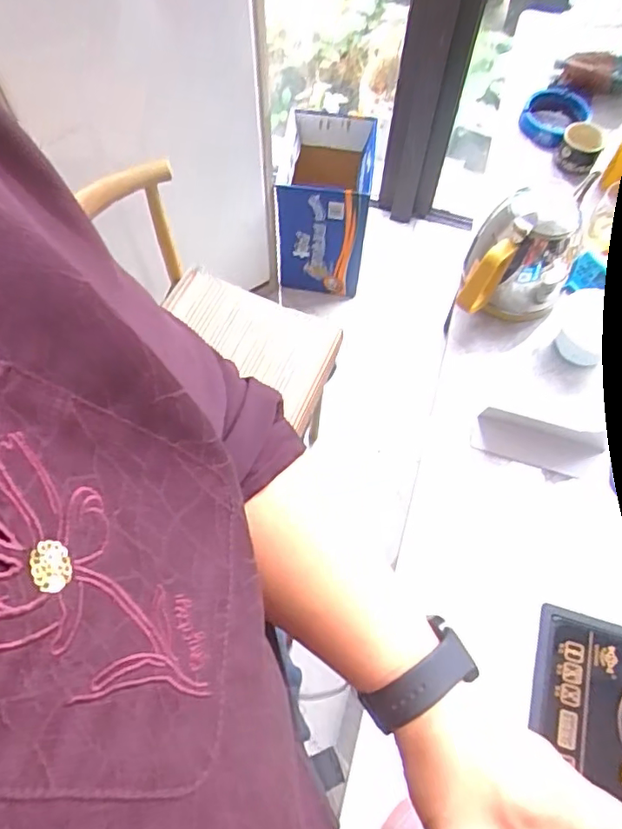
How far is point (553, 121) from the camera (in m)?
0.904
